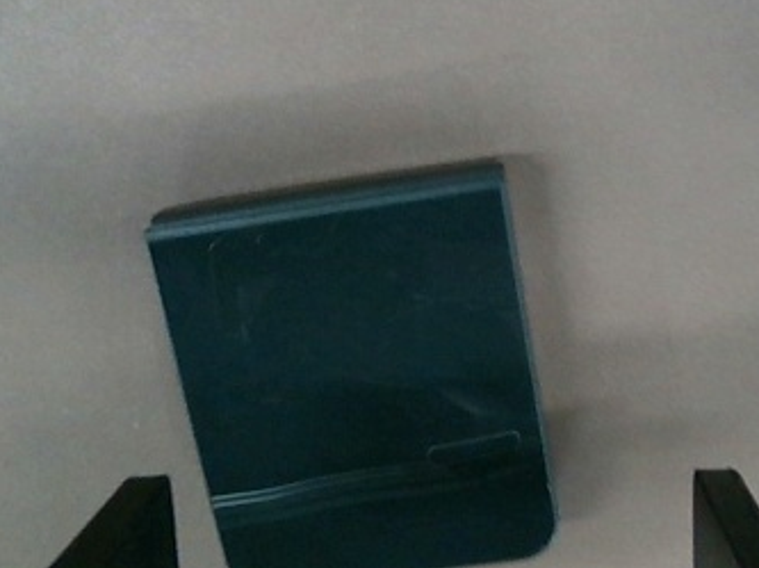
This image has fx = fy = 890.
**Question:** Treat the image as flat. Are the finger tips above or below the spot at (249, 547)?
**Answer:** above

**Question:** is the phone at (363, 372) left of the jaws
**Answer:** yes

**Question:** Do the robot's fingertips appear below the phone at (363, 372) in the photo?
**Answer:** yes

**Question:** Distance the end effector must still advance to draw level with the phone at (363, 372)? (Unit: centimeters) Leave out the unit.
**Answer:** 0.7

